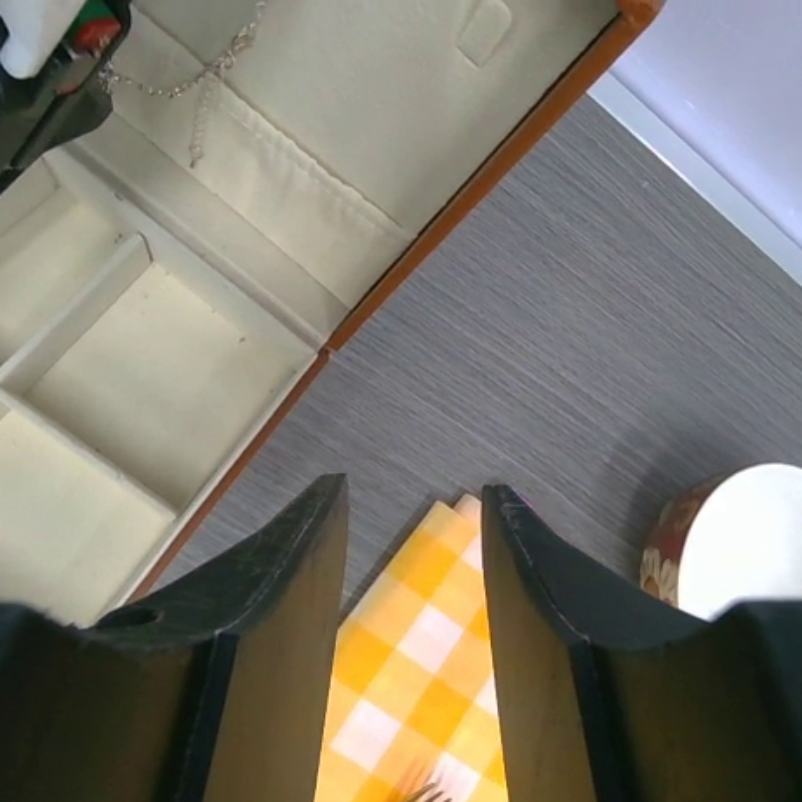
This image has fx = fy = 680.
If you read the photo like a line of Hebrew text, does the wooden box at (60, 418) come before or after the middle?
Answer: after
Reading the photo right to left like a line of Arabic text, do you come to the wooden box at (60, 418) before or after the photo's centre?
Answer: after
